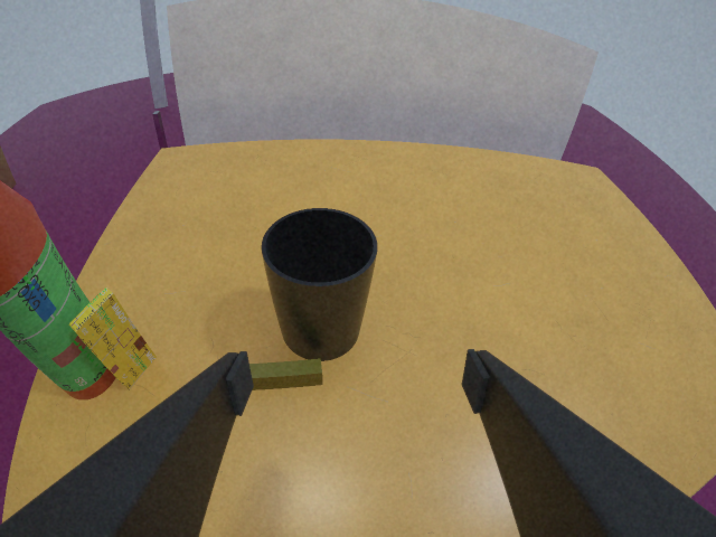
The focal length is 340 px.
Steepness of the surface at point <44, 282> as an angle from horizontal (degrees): 90°
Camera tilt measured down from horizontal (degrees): 46°
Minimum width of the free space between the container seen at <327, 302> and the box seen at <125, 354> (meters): 0.097 m
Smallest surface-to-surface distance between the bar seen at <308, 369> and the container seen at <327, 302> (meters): 0.007 m
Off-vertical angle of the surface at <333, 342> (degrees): 3°
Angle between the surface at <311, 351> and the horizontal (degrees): 87°
